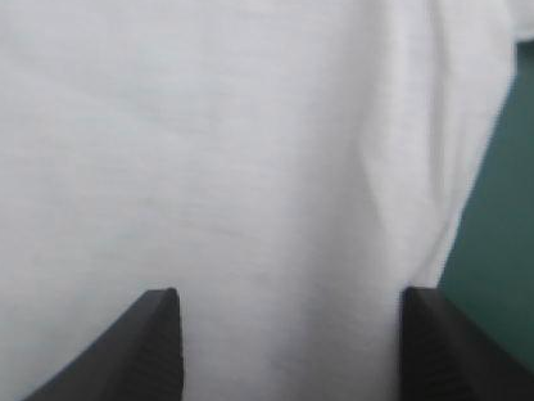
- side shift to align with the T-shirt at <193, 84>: 2.0 cm left
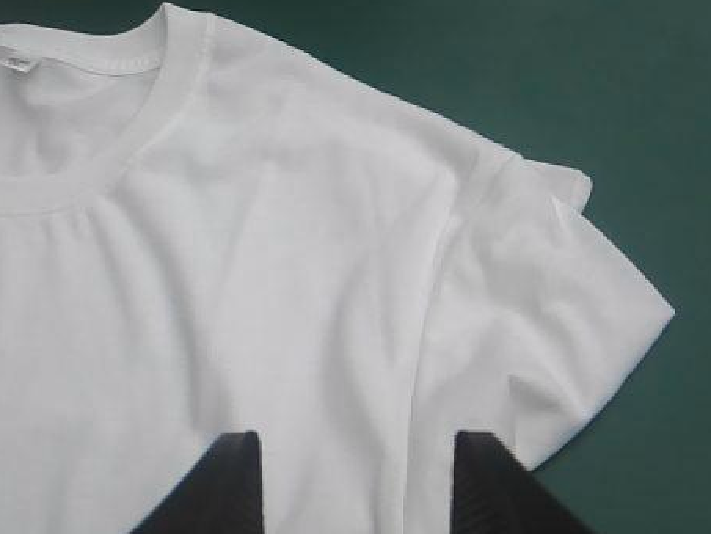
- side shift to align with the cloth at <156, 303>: 8.5 cm left
